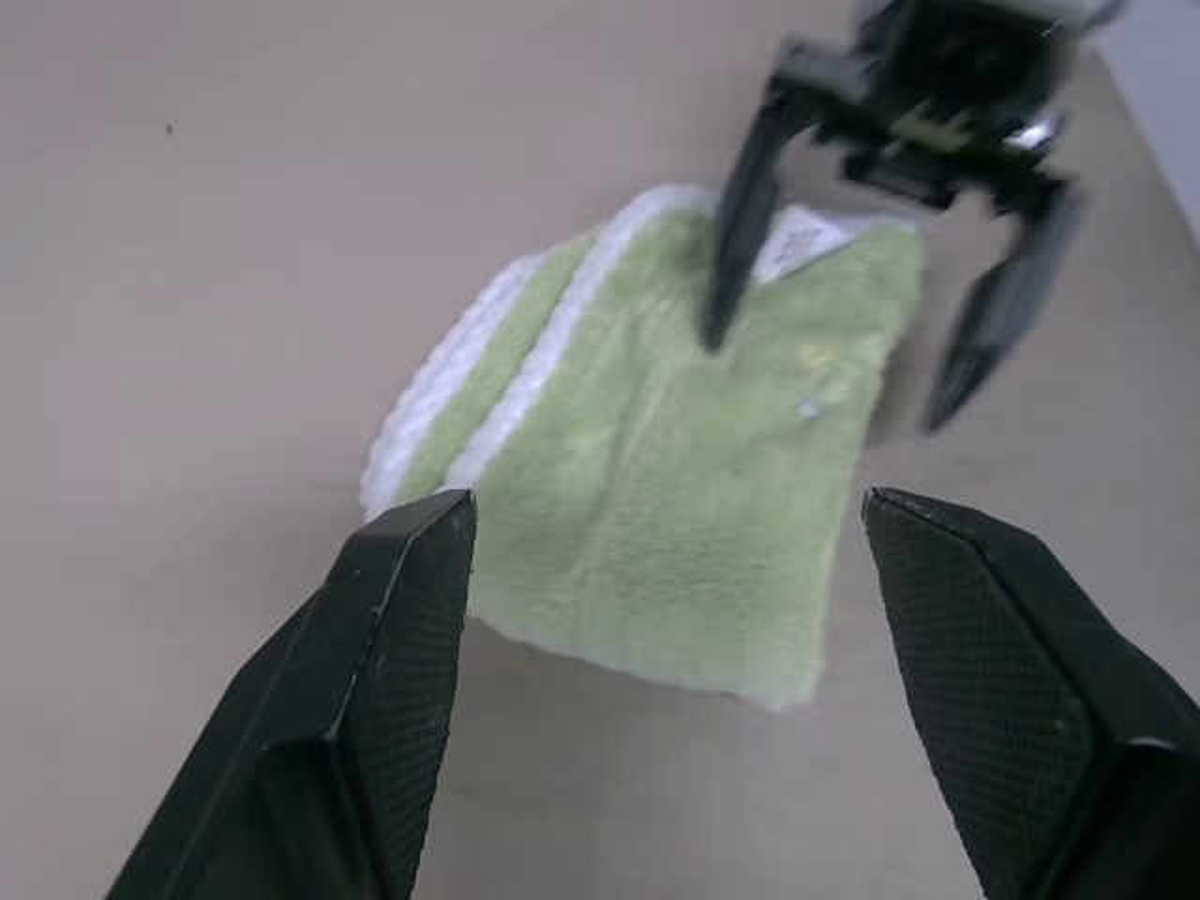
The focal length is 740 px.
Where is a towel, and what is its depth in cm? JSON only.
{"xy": [660, 482], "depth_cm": 19.5}
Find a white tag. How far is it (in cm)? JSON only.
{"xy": [807, 235], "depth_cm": 22.6}
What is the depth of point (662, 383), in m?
0.212
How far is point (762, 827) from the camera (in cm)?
15.0
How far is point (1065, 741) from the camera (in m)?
0.061
